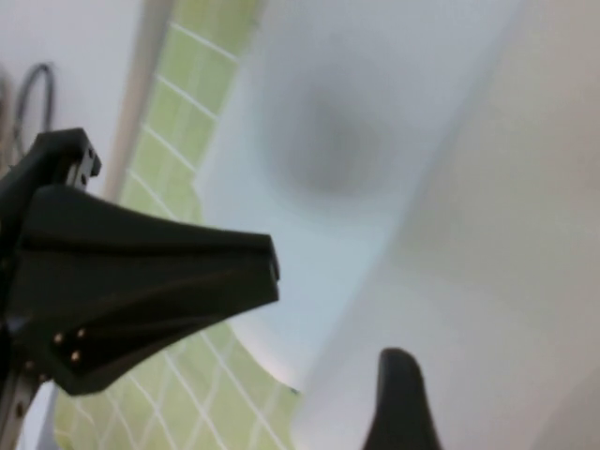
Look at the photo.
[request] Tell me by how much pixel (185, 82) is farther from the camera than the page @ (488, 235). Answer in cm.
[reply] Pixel (185, 82) sits 21.1 cm further back.
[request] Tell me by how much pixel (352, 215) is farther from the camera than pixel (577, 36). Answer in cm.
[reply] Pixel (352, 215) sits 7.1 cm further back.
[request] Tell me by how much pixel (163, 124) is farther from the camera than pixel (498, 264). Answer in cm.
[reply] Pixel (163, 124) sits 23.4 cm further back.
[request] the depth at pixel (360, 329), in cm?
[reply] Its depth is about 24.0 cm.
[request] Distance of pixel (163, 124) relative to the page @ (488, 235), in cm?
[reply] My estimate is 29.7 cm.
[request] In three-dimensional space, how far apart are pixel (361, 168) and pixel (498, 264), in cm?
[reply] It comes to 7.8 cm.
